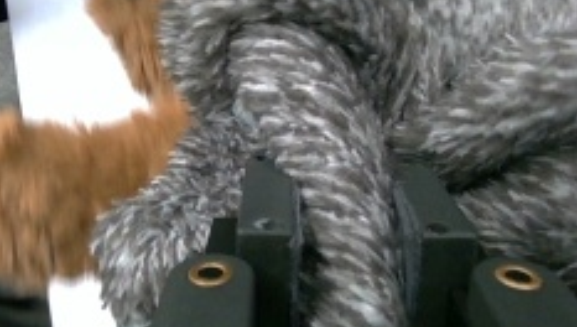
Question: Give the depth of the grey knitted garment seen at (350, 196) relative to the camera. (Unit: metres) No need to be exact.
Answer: Roughly 0.09 metres.

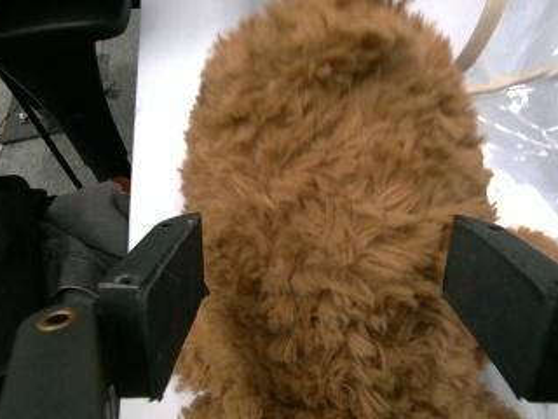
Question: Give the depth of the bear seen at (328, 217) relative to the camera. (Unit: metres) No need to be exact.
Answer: Roughly 0.13 metres.

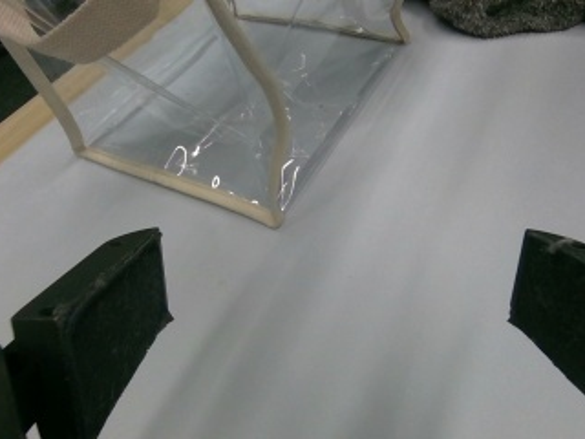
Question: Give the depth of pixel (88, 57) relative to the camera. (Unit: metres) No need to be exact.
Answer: Roughly 0.22 metres.

